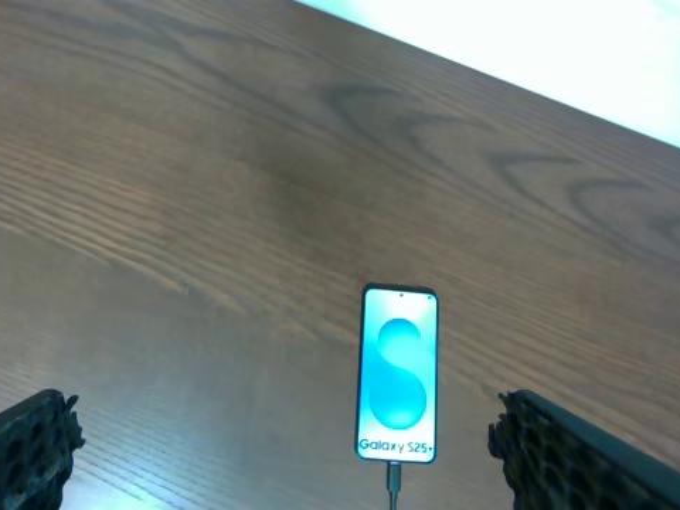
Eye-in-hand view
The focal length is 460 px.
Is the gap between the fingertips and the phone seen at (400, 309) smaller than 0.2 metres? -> no
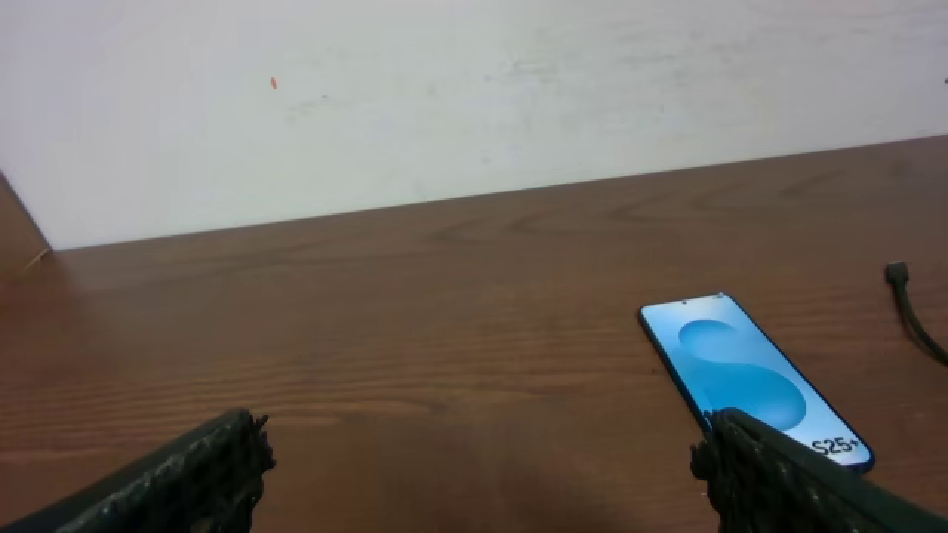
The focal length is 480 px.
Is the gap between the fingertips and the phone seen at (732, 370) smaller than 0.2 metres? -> no
